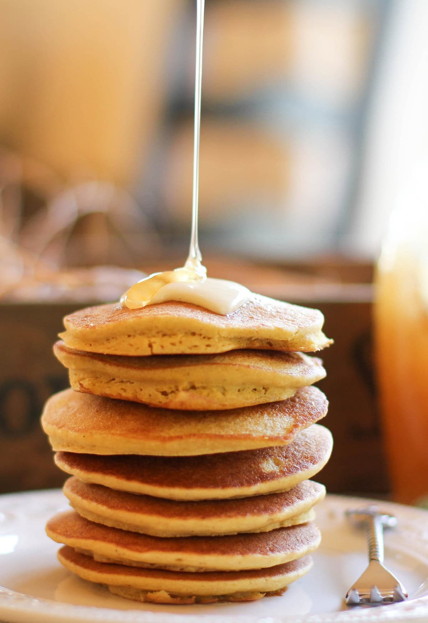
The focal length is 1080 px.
Which is bigger, the melting butter pat seen at column 188, row 291 or the pancake seen at column 174, row 426?
The pancake
How broad is the stack of pancakes seen at column 189, row 449 (inches)? No need to be exact.
4 inches
Find the depth of the metal fork seen at column 376, row 571. (in inches) No need to be exact.
16 inches
